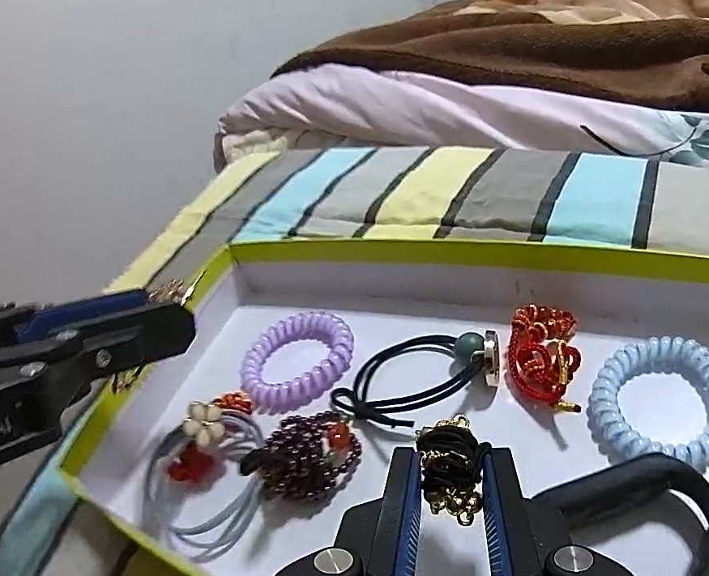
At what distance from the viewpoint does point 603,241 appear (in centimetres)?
21.9

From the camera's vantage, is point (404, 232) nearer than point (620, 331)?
No

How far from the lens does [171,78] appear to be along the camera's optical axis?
3.897ft

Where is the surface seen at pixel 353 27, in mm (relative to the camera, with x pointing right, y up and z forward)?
(-37, 879, 1524)

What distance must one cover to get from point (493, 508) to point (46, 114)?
4.201 ft

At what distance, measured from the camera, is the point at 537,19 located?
635mm

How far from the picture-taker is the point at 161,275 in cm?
34.4

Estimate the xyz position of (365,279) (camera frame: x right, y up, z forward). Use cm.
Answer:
(0.5, 0.4, 23.5)

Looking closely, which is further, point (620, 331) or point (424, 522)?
point (620, 331)

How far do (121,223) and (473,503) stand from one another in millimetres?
1308

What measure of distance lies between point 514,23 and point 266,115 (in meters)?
0.383

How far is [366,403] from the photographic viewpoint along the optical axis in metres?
0.185

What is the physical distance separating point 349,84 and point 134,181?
0.845 metres

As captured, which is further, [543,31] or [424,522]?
[543,31]

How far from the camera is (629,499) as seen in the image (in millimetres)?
114

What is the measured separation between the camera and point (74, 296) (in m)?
1.173

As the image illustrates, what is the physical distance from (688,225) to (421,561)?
199mm

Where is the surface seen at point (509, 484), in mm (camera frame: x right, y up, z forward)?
(31, -40, 93)

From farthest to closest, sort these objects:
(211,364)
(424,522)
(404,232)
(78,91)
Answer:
(78,91) > (404,232) > (211,364) > (424,522)

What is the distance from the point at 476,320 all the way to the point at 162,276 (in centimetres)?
23.6

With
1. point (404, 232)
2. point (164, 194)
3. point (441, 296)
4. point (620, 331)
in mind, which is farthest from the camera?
point (164, 194)

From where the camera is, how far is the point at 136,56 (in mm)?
1098

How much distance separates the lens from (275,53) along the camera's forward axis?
1.372 meters
